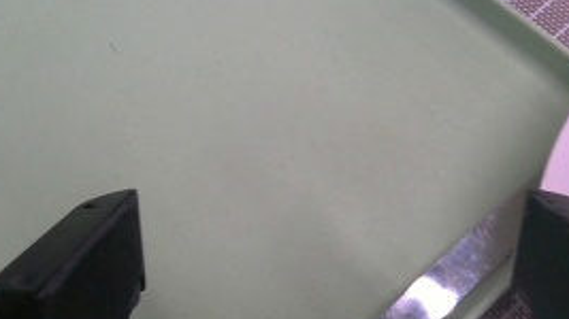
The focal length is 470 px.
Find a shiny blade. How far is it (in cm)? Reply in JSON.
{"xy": [482, 252], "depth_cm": 16.5}
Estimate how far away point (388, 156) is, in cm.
18.1
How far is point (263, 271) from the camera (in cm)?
17.1
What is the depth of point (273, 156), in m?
0.18
